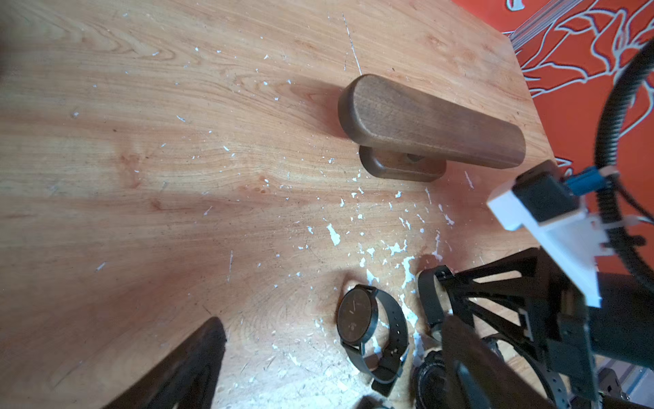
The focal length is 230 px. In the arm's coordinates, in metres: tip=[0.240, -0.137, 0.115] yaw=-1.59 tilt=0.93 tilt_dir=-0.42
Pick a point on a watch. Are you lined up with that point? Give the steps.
Watch: at (357, 316)
Spot straight below the gripper: (272, 310)
Offset right in the image ~ 0.061 m
Offset up in the image ~ -0.004 m
Image right, in the arm's axes = (cos(yaw), sin(yaw)) = (cos(-1.59), sin(-1.59)) = (-0.019, -1.000)
Image up, in the arm's axes = (-sin(yaw), cos(yaw)) = (1.000, -0.019)
Move = offset right * image right + offset up * image up = 0.061 * (-0.019, -1.000) + (-0.004) * (1.000, -0.019) = (-0.005, -0.061) m
Goal = tip + move = (0.240, -0.137) + (-0.005, -0.061) = (0.235, -0.198) m
Length of the move = sqrt((-0.005)**2 + (-0.061)**2) = 0.061 m
Lined up (within 0.02 m)? 0.061 >= 0.02, so no
